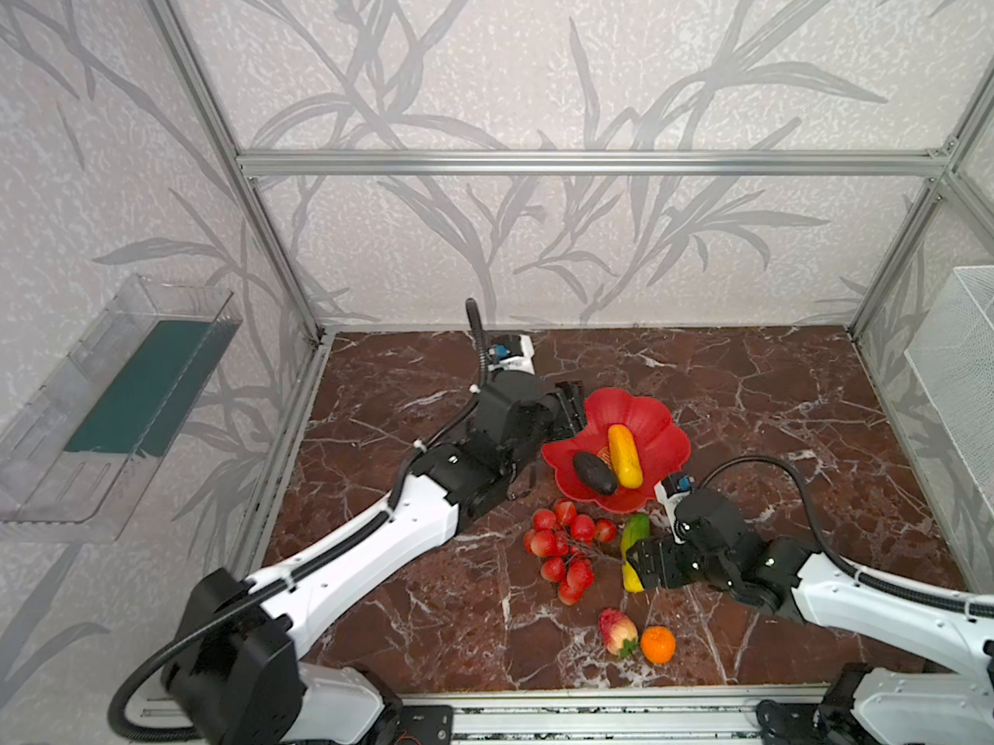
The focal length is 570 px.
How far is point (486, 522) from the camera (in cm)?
95.5
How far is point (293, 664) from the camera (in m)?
0.42
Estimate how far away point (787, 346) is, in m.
1.22
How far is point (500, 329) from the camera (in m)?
1.26
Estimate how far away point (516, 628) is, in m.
0.85
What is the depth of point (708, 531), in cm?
65.1
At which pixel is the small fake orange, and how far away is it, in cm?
(658, 643), 79.2 cm
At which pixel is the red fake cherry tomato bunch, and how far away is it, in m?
(560, 537), 0.877 m
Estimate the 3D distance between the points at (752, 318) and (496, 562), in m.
0.78
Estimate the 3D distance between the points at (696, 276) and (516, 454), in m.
0.72
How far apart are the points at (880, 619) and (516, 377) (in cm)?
41.9
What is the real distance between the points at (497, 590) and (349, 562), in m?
0.45
